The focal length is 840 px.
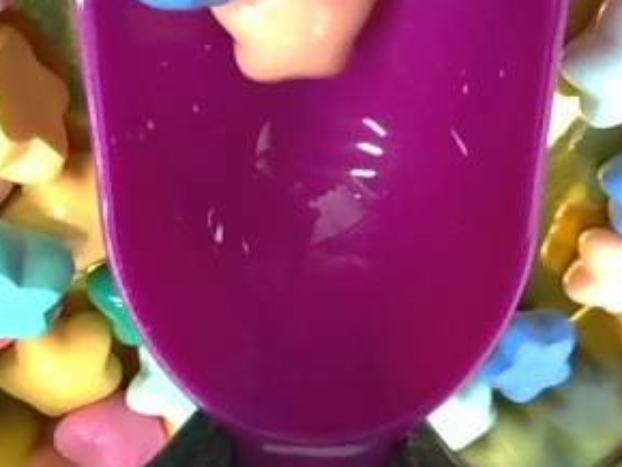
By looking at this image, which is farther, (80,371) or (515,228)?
(80,371)

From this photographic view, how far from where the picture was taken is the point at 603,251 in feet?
0.576

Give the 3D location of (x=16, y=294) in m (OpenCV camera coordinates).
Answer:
(-0.050, 0.011, 0.144)

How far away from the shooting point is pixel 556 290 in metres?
0.189

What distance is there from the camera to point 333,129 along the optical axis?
0.388ft

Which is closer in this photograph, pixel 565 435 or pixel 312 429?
pixel 312 429

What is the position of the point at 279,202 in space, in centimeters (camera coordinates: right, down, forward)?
(-0.4, -0.4, 11.9)

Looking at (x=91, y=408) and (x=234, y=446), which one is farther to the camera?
(x=91, y=408)

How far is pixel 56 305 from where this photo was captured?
0.155m

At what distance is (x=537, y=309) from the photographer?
0.189m

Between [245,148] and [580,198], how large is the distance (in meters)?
0.088

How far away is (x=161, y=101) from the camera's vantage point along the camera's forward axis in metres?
0.111

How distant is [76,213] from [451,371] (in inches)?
2.89

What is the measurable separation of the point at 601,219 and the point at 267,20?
0.333 feet

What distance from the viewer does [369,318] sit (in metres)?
0.116

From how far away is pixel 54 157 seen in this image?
0.136 metres
